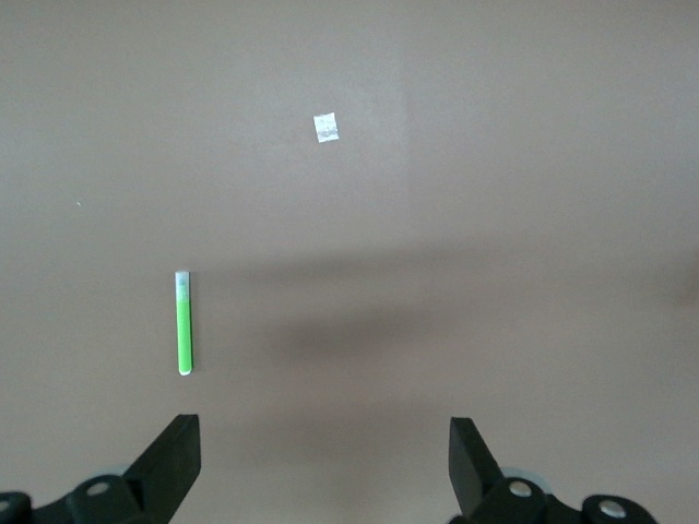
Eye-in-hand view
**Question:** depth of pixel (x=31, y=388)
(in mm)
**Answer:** About 540 millimetres

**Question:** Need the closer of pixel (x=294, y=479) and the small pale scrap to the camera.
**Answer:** The small pale scrap

